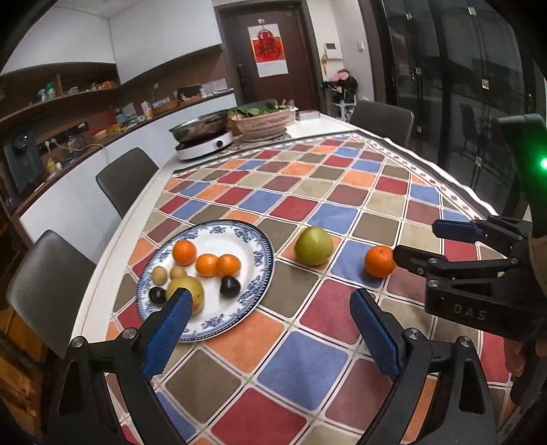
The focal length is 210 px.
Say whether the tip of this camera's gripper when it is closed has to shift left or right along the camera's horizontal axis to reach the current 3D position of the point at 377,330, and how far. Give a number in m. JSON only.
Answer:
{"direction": "right", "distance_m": 0.047}

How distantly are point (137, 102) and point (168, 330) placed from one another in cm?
244.3

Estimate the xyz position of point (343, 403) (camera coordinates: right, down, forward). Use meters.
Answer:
(0.065, 0.152, 0.135)

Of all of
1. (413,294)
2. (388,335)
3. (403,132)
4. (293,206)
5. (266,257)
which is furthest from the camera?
(403,132)

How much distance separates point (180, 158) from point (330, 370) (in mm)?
839

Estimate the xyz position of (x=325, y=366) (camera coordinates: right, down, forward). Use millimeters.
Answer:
(52, 127, 168)

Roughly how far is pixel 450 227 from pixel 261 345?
0.22m

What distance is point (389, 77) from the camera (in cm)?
125.9

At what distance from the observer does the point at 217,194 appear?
0.47 m

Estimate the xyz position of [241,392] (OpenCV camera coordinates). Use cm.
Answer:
(-2.8, 15.4, 15.9)

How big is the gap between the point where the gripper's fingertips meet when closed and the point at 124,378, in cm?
10.0

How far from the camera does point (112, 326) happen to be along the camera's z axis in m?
0.23

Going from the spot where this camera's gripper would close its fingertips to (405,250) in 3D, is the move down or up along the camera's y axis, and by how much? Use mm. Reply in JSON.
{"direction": "up", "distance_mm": 22}

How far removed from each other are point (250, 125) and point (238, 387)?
76.3 cm

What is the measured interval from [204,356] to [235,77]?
237.1 centimetres

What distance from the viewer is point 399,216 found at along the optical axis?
30.3 centimetres

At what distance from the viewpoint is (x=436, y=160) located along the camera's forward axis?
1180 millimetres

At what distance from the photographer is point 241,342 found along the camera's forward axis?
20.3 centimetres

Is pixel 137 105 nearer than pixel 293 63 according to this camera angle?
Yes

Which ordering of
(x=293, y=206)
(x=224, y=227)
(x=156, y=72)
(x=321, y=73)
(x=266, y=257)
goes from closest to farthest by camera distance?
(x=266, y=257), (x=224, y=227), (x=293, y=206), (x=156, y=72), (x=321, y=73)

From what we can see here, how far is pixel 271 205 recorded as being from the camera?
1.294ft

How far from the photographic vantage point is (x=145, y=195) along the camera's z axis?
599 mm

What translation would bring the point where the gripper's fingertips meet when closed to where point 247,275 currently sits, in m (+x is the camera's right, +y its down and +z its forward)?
(-0.031, 0.020, 0.141)

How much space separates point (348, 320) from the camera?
200 mm

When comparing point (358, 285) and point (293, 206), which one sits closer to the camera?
point (358, 285)

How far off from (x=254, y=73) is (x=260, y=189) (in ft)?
7.01
